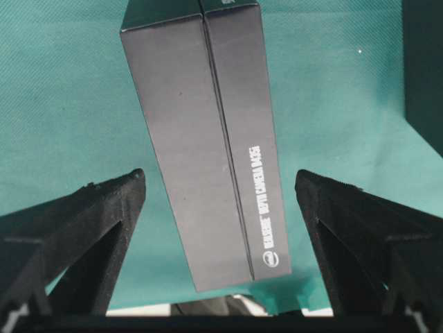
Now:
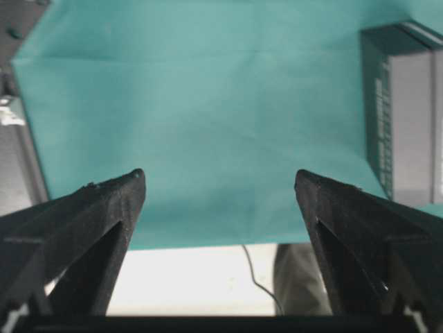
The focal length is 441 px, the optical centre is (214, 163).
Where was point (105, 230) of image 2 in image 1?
on the gripper
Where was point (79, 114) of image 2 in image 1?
out of view
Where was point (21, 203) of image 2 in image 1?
out of view
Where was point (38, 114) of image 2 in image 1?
out of view
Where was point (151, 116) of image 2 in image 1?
out of view
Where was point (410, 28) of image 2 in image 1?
out of view
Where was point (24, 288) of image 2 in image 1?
on the gripper
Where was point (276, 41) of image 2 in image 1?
out of view
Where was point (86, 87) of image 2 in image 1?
out of view
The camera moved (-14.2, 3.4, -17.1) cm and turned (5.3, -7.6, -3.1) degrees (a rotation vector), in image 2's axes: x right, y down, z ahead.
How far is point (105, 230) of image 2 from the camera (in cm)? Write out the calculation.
Match in image 1: it moves with the camera, so can't triangulate
Estimated depth ≈ 12.9 cm
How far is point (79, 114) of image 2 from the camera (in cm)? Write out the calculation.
Match in image 1: out of view, so can't triangulate
Estimated depth ≈ 44.7 cm
